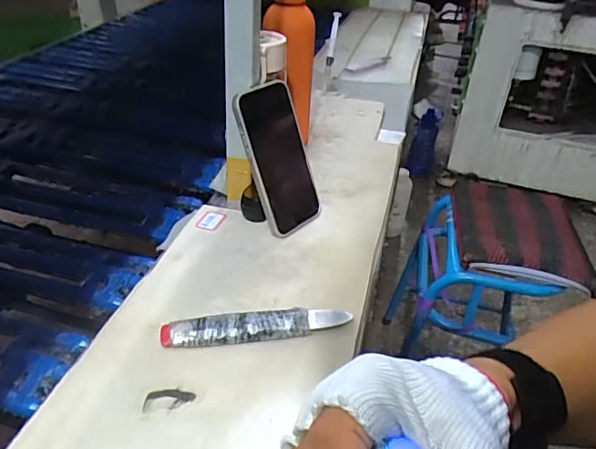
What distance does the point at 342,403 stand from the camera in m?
0.22

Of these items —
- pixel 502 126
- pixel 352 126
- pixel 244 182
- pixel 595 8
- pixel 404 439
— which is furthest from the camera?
pixel 502 126

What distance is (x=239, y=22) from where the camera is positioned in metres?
0.52

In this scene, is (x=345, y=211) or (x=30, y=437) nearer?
(x=30, y=437)

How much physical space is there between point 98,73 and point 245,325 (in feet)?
2.95

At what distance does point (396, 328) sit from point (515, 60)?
1.04m

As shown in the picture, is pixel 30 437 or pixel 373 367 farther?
pixel 30 437

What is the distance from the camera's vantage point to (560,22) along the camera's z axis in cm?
171.4

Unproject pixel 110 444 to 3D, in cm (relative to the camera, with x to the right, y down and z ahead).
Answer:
(-13.2, 15.5, 36.5)

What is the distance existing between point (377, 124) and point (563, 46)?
4.153ft

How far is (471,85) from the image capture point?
71.27 inches

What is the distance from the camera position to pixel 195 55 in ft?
4.28

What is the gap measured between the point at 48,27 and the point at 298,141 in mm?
1272

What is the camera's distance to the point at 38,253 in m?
0.63

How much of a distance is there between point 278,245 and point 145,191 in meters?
0.29

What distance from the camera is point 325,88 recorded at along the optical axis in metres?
0.98

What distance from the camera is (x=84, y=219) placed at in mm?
729

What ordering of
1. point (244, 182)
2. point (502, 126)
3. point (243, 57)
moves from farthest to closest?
point (502, 126) → point (244, 182) → point (243, 57)

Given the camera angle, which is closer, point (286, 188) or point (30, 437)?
point (30, 437)

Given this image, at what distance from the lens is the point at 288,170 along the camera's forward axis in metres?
0.58

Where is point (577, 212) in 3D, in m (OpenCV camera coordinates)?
(1.031, -0.046, 1.911)

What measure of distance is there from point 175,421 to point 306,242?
0.793ft

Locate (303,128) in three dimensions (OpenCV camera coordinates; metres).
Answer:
(0.009, -0.144, 0.774)
